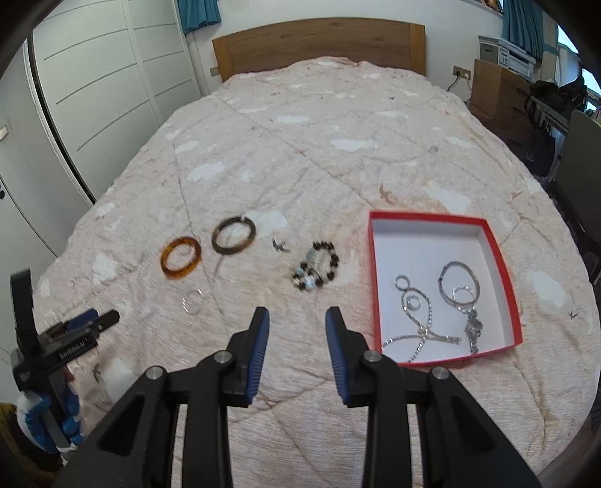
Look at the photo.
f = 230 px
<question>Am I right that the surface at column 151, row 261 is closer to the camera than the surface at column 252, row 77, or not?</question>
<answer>yes</answer>
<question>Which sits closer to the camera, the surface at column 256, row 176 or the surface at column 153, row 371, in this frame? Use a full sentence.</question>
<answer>When the surface at column 256, row 176 and the surface at column 153, row 371 are compared by distance to the camera, the closer is the surface at column 153, row 371.</answer>
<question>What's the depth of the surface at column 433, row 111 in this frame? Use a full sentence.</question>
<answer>In camera coordinates, the surface at column 433, row 111 has a depth of 66.9 cm.</answer>
